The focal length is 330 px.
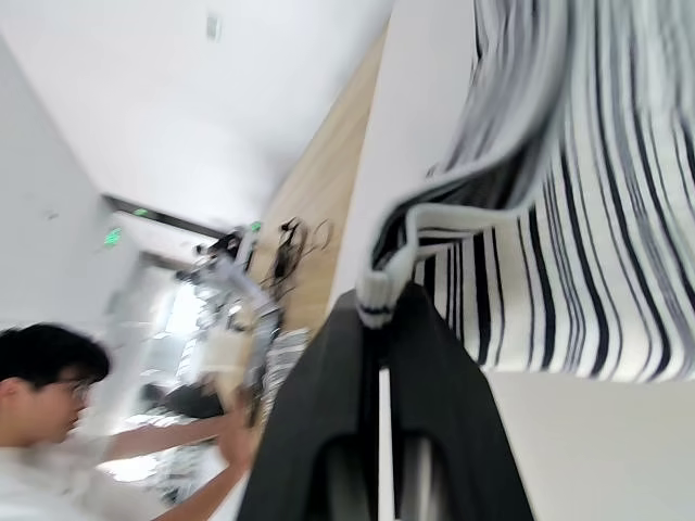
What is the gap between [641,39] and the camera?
192 mm

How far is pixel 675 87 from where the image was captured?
174mm

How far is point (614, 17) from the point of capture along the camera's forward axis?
0.675 feet

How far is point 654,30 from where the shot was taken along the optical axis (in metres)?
0.188

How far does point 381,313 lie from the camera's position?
0.074m

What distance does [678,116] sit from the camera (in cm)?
16.9

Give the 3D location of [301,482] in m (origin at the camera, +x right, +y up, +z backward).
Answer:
(-0.009, -0.030, -0.049)

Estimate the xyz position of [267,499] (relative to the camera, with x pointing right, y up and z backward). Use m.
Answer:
(-0.013, -0.032, -0.047)

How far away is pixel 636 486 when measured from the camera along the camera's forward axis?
5.68 inches

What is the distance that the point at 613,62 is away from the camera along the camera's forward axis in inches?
7.83

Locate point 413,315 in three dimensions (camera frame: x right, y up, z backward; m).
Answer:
(0.011, -0.008, -0.071)

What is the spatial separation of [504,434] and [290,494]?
34 mm

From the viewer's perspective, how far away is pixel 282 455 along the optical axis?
0.170 ft
